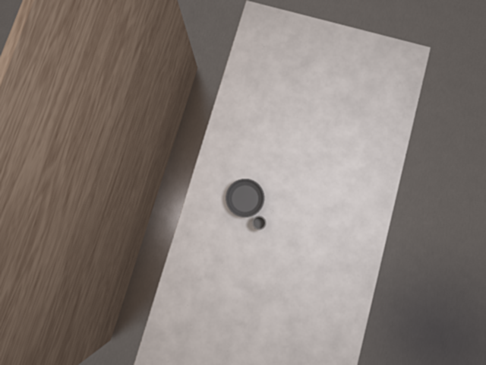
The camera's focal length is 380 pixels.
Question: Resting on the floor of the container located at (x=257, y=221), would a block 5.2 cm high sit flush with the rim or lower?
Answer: nope

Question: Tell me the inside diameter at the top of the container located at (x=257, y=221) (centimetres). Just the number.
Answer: 3.4

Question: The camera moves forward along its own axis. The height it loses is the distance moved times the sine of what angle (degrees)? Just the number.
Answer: 82

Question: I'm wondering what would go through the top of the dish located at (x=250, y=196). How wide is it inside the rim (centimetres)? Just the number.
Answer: 10.9

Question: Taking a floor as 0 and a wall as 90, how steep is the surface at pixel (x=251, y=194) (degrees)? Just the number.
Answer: 1

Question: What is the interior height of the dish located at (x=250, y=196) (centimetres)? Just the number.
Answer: 2.2

